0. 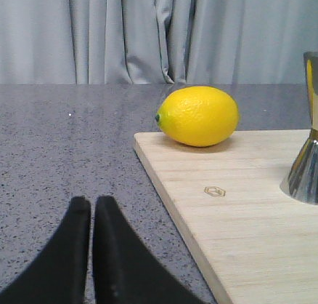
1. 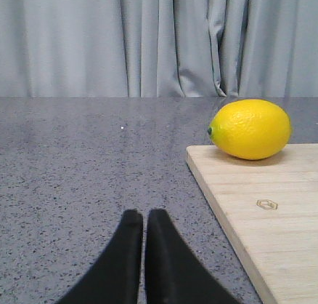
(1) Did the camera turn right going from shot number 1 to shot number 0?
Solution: yes
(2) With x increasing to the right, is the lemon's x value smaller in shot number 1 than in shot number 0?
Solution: no
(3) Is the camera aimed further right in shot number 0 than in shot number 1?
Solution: yes
